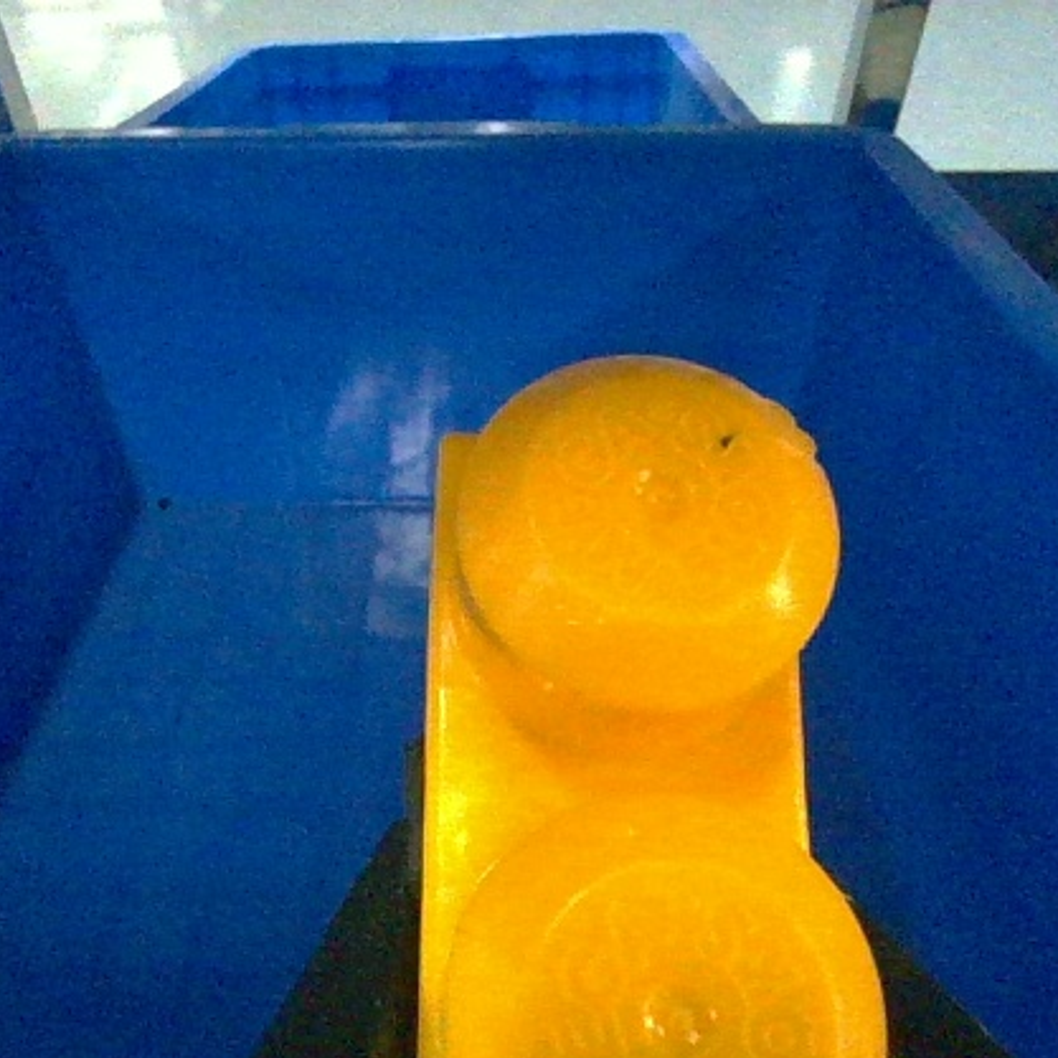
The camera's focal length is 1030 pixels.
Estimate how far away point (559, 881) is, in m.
0.063
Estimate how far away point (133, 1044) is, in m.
0.301
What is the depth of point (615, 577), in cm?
6.3
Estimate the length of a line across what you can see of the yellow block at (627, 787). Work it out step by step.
Physical span ≈ 2.7 cm
Opposite edges: (427, 787), (803, 787)
Span in the image = 803 - 427 = 376 px
